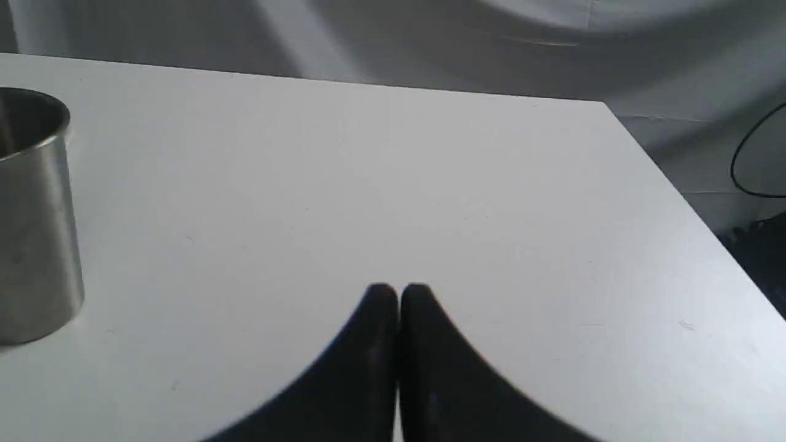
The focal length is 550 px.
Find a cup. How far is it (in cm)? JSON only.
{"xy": [34, 215], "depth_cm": 28.6}
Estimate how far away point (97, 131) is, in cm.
50.7
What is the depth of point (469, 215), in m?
0.482
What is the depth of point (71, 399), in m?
0.285
